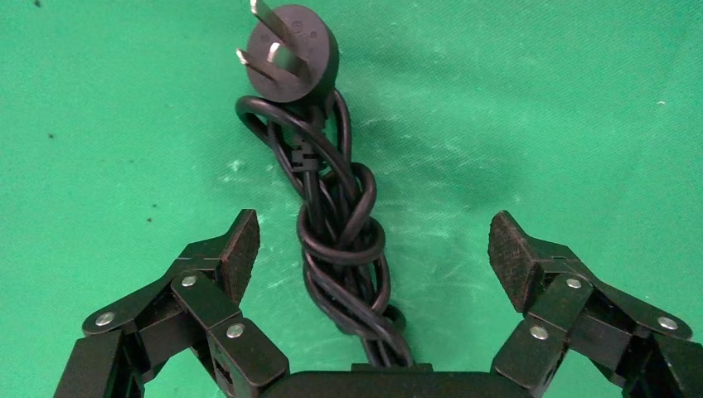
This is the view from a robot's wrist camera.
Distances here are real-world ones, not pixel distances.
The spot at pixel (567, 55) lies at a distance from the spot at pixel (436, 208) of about 9.5 cm.
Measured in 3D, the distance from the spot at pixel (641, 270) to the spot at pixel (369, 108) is 17.2 cm.
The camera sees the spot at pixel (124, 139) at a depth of 17.5 cm.
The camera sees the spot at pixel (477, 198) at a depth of 18.4 cm.
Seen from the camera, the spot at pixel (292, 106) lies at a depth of 13.4 cm.
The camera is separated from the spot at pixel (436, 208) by 18.5 cm.
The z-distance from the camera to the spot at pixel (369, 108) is 17.3 cm.
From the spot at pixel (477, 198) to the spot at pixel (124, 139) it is 17.8 cm.
